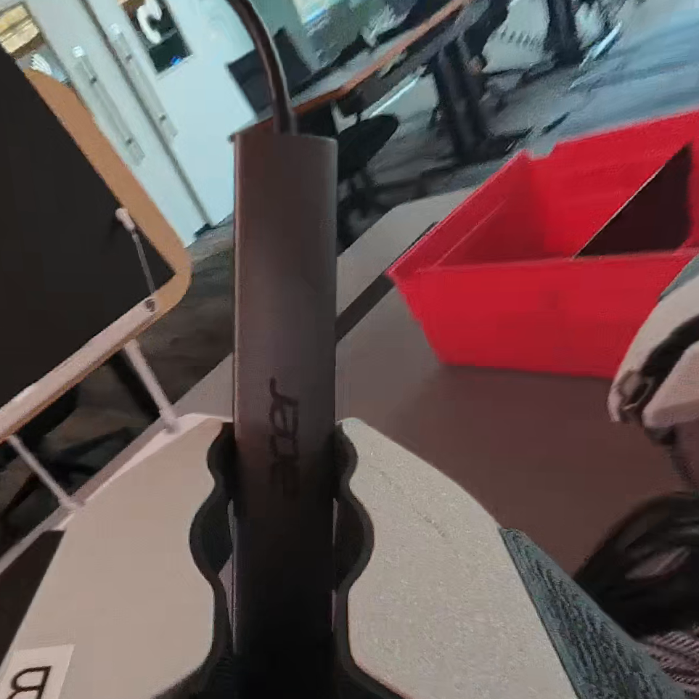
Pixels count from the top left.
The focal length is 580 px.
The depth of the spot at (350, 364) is 644 millimeters.
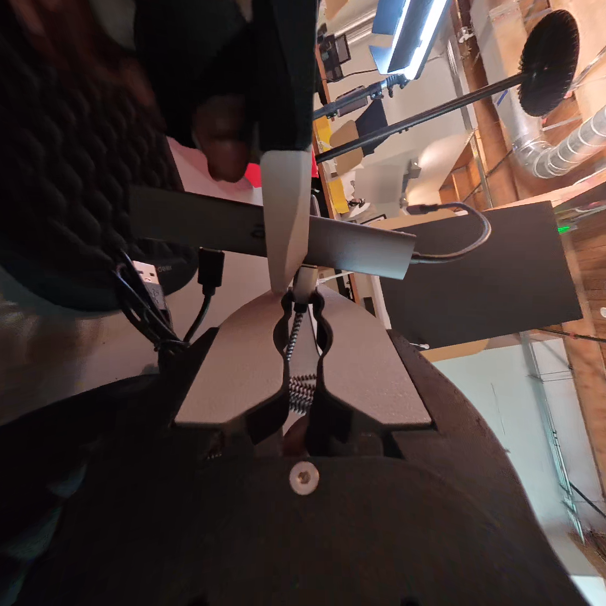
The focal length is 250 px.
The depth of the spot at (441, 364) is 4408 millimeters.
